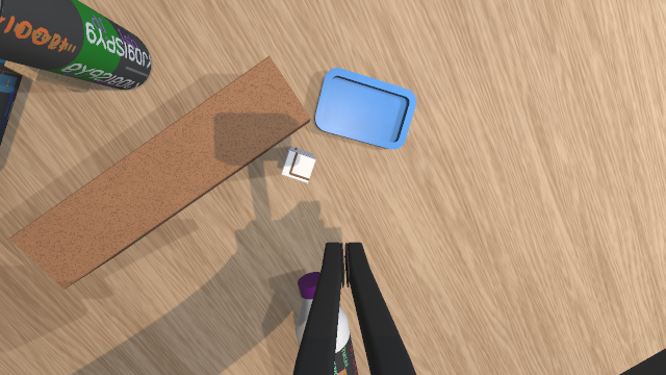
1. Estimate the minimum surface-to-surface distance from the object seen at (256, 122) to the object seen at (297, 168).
1.0 centimeters.
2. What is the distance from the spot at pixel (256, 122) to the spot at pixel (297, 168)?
4.9 centimeters.
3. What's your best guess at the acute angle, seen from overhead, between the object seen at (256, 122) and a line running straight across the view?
34 degrees.
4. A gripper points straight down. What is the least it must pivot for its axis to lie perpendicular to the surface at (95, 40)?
90 degrees.
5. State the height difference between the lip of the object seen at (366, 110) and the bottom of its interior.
0.8 centimeters.
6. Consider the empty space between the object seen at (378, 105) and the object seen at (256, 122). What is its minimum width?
0.6 centimeters.
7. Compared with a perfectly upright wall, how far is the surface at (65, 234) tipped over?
90 degrees.
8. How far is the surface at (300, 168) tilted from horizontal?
0 degrees.
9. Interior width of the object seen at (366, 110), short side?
4.7 centimeters.
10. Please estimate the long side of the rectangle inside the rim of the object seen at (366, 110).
8.3 centimeters.
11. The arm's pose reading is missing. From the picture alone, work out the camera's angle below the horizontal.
77 degrees.
